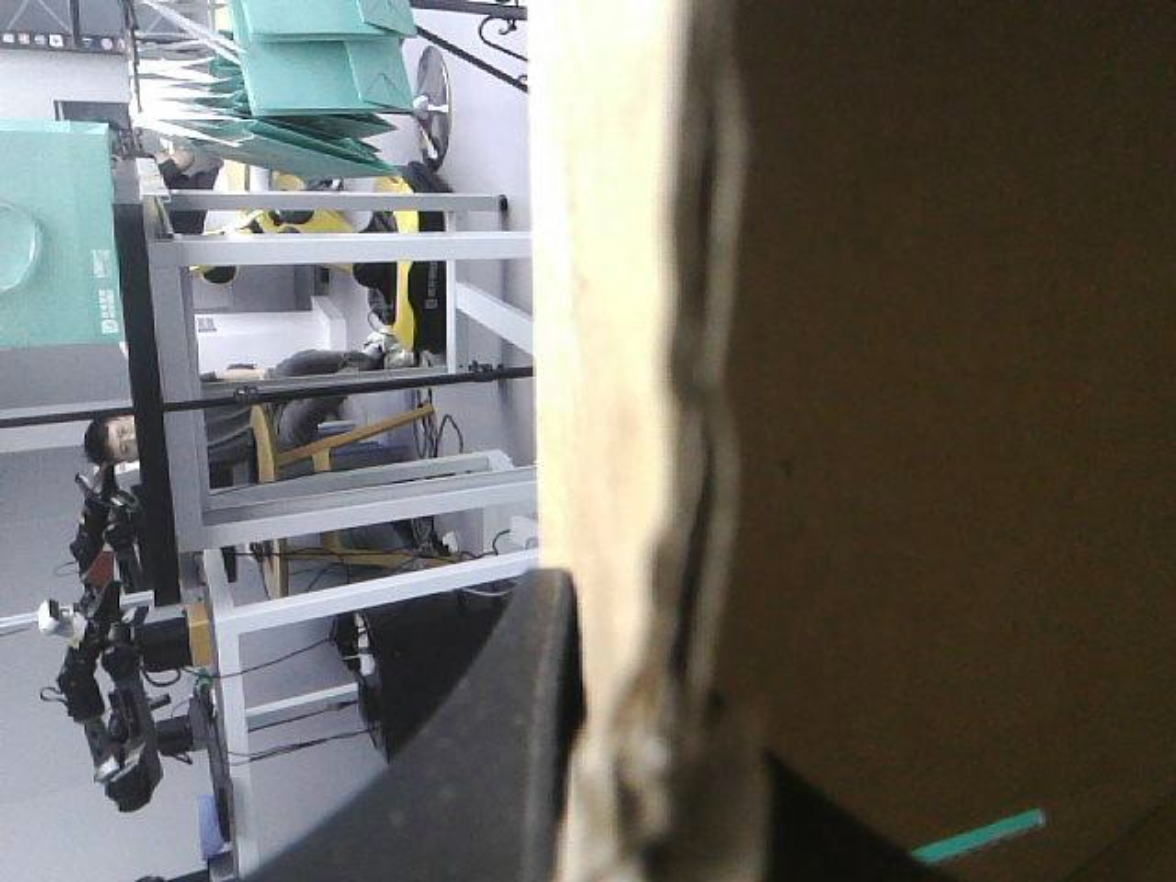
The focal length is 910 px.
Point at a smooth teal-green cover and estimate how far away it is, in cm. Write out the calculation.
Position in the image: (56, 179)
Opposite edges: (61, 122), (61, 344)
Size in the image = 344 - 122 = 222 px
True size ≈ 45.1 cm
Depth = focal length · true size / size in the image = 910 · 45.1 / 222 = 184.9 cm
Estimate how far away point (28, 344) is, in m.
1.898
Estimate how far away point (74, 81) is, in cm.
463.8
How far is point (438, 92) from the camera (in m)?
3.360
